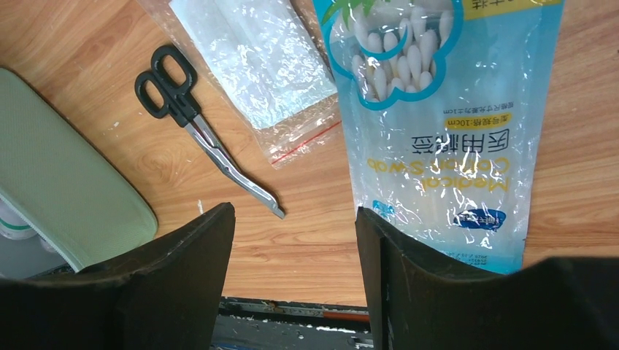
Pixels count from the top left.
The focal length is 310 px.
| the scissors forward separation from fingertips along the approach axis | 9.5cm |
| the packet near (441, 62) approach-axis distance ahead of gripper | 3.7cm |
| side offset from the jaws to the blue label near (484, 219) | Right: 10.0cm |
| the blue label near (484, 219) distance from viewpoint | 16.4cm |
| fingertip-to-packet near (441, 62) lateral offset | Right: 6.2cm |
